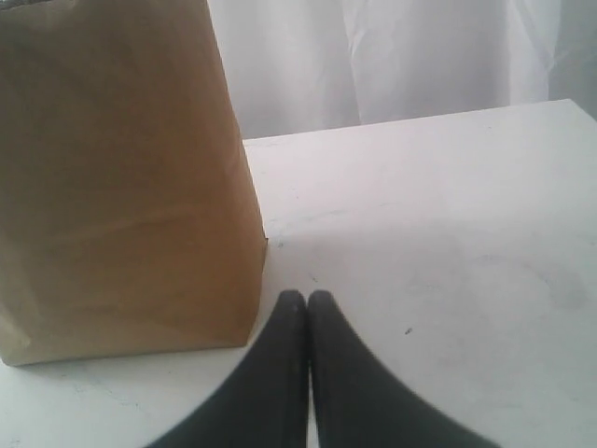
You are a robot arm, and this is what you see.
Question: Depth reading at pixel column 529, row 98, in cm?
Answer: 74.4 cm, roughly.

Question: Depth to pixel column 576, row 208, please. In cm, please.
Answer: I'd say 44.4 cm.

Question: Depth of pixel column 508, row 356 from the viewer, in cm?
Answer: Close to 31.8 cm.

Question: Pixel column 326, row 381 or pixel column 489, row 347: which one is farther away from the camera?
Answer: That would be pixel column 489, row 347.

Question: I'd like the distance from the camera to pixel column 281, row 332. In cm, please.
Answer: Looks like 9.4 cm.

Question: How far is pixel column 115, row 93 from where the picture was taken, in cm?
Answer: It's roughly 25.8 cm from the lens.

